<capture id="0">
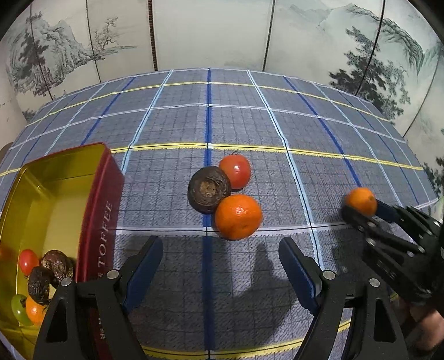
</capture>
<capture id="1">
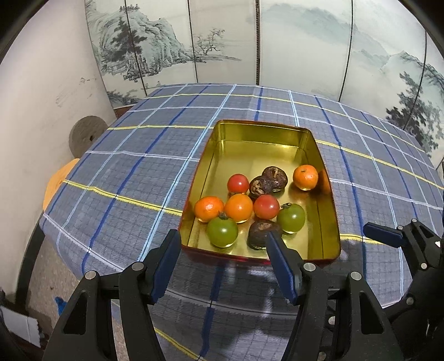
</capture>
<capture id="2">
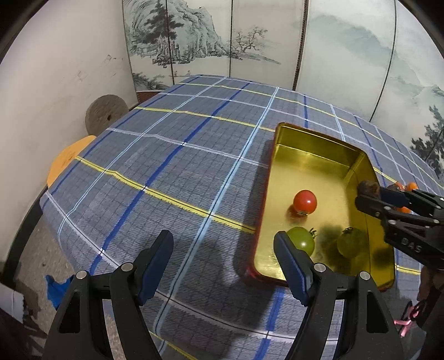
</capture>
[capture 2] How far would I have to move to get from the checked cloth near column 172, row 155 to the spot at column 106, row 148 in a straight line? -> Somewhere around 6.3 in.
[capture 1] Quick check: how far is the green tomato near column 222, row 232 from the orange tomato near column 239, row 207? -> I'd say 1.5 in.
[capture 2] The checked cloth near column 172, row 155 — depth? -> About 10.6 in from the camera.
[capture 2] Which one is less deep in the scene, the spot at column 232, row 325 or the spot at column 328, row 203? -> It looks like the spot at column 232, row 325 is nearer.
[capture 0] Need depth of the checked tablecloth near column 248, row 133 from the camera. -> Looks like 9.4 in.
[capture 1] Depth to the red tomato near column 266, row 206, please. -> 7.9 in, roughly.
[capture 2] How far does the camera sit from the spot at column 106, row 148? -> About 11.3 in.
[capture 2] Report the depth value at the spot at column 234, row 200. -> The camera is 8.5 in from the spot at column 234, row 200.
